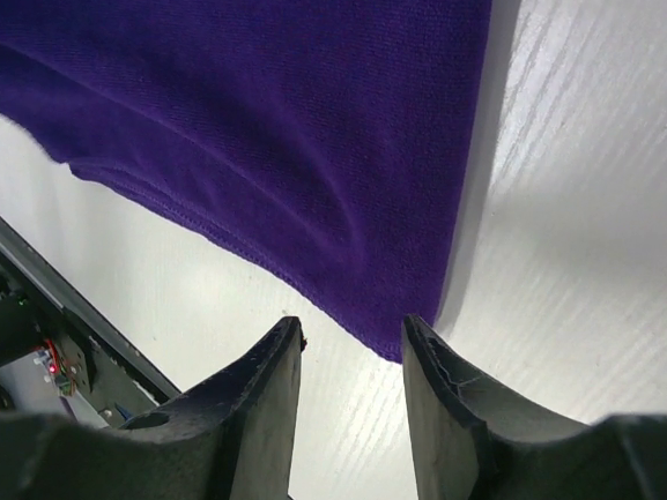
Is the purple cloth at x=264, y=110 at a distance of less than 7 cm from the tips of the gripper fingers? no
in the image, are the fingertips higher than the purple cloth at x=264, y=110 no
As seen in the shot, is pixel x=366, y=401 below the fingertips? yes
